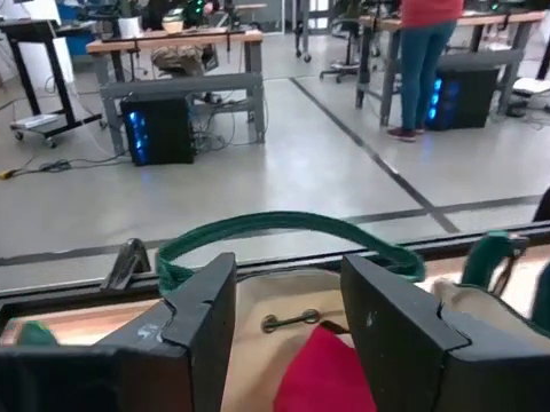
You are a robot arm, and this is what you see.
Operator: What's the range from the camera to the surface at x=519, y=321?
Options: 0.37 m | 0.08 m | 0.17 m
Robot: 0.17 m
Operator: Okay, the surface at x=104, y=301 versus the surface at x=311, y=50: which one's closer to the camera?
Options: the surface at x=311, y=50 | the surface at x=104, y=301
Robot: the surface at x=104, y=301
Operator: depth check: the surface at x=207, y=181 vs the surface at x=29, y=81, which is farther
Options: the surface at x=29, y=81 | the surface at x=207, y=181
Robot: the surface at x=29, y=81
